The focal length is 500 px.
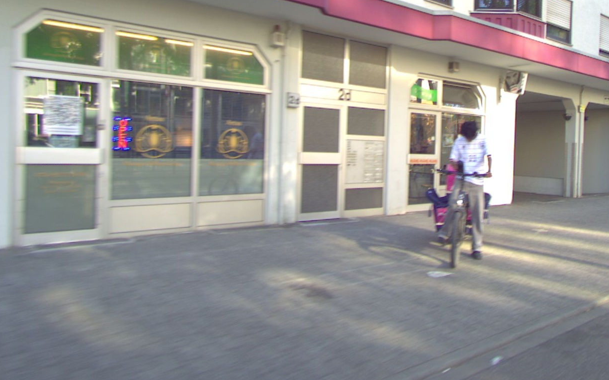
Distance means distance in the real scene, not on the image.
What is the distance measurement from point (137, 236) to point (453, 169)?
4537mm

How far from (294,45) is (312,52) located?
462mm

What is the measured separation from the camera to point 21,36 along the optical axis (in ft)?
21.4

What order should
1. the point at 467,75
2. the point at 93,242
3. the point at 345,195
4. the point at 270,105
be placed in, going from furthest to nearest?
the point at 467,75 > the point at 345,195 > the point at 270,105 > the point at 93,242

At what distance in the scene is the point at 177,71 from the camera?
7.56 metres

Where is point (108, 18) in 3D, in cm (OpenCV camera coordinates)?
(-265, -227, 702)

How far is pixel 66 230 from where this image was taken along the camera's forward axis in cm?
703

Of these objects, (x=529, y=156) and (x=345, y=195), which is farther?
(x=529, y=156)

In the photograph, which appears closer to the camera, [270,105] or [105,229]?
[105,229]

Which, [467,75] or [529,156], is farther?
[529,156]

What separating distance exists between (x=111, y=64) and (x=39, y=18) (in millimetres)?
949

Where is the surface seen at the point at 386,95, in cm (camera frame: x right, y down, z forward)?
(167, -184, 985)

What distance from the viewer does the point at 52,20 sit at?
670 cm

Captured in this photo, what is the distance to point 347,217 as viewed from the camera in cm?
911

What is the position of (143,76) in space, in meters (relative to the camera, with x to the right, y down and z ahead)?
(-2.26, -1.57, 7.32)

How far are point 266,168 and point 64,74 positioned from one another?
3168mm

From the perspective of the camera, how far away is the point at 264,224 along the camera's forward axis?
328 inches

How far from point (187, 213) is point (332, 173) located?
303 cm

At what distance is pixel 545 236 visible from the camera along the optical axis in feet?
25.5

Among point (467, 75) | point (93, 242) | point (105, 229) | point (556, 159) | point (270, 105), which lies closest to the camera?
point (93, 242)

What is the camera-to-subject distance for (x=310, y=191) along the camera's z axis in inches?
356

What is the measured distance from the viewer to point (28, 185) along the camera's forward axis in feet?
22.3

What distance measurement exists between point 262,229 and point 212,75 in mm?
2427
